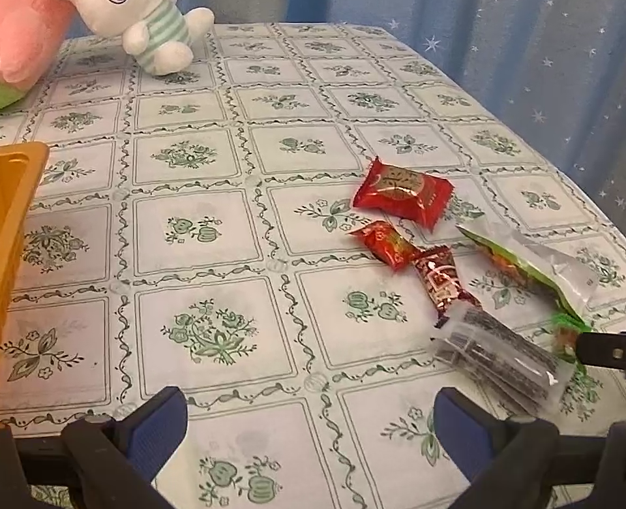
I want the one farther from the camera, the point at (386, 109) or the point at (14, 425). point at (386, 109)
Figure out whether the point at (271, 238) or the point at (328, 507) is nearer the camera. point at (328, 507)
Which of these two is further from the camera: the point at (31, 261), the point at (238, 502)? point at (31, 261)
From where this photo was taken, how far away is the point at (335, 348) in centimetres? 27.0
